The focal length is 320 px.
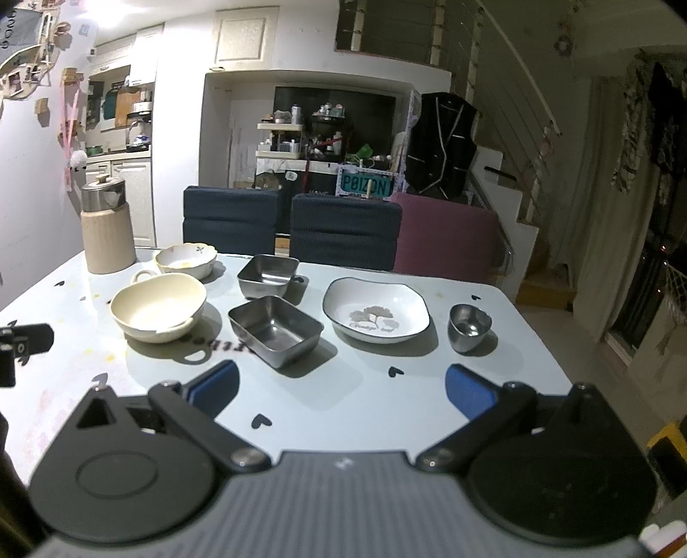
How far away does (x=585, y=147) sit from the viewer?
6.446 ft

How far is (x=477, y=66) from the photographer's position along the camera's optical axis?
1.663 meters

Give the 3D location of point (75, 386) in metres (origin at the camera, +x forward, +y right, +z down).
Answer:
(0.330, -0.389, 0.138)

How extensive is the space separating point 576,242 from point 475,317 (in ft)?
8.784

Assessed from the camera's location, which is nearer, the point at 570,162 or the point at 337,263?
the point at 337,263

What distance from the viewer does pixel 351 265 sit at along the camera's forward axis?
3.815 ft

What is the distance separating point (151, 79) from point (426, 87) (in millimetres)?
2044

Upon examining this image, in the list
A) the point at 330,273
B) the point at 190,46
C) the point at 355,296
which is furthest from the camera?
the point at 190,46

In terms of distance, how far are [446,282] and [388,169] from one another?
158.1cm

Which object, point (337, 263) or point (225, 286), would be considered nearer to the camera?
point (225, 286)

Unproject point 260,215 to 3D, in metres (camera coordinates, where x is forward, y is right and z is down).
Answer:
(1.091, -0.290, -0.272)

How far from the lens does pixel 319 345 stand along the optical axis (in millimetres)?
513

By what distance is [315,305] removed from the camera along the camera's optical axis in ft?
2.049

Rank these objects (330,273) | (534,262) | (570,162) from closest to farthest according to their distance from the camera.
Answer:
1. (330,273)
2. (570,162)
3. (534,262)

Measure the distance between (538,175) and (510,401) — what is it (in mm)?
2531

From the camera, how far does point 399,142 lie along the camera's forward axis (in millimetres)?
2086

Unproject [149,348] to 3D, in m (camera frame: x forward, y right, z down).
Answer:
(0.440, -0.308, 0.090)

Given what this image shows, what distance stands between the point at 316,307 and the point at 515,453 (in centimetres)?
57.4

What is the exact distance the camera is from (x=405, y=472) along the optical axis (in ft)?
0.170

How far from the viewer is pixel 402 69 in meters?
1.683

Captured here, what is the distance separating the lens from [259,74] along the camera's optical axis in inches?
72.11

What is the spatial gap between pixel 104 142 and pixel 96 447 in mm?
3664

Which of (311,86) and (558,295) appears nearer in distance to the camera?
(311,86)
